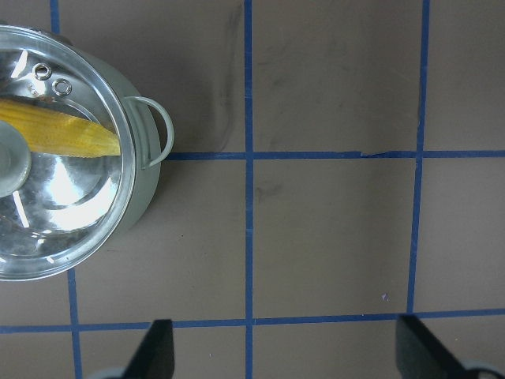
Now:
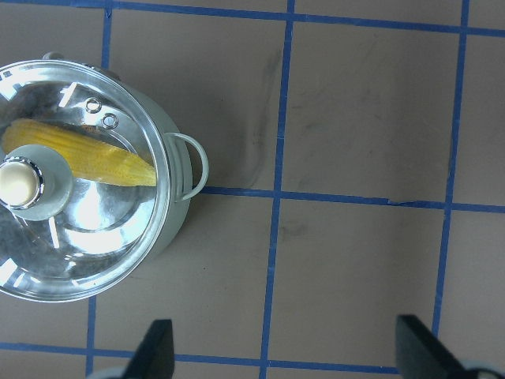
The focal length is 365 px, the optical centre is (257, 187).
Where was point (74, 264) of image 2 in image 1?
[43, 241]
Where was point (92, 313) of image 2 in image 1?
[72, 289]
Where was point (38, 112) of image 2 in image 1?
out of view
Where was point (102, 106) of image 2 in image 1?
[53, 72]
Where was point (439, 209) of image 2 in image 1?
[411, 158]
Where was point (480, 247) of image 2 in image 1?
[452, 192]
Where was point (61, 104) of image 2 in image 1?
[13, 75]
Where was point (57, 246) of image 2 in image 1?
[26, 225]
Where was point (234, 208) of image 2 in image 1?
[207, 173]
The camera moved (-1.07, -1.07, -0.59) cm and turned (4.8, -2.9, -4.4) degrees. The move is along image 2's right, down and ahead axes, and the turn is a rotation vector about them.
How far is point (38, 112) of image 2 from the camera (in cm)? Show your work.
Match in image 1: out of view, so can't triangulate
Depth ~ 40.5 cm
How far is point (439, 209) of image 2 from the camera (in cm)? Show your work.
Match in image 1: (411, 158)
Lens distortion: small
With the camera's turn undone = (411, 158) rotated by (-4.8, 2.9, 4.4) degrees = (434, 201)
Disparity in y = 201 - 209 = -8 px, too small to triangulate
Depth ~ 50.6 cm
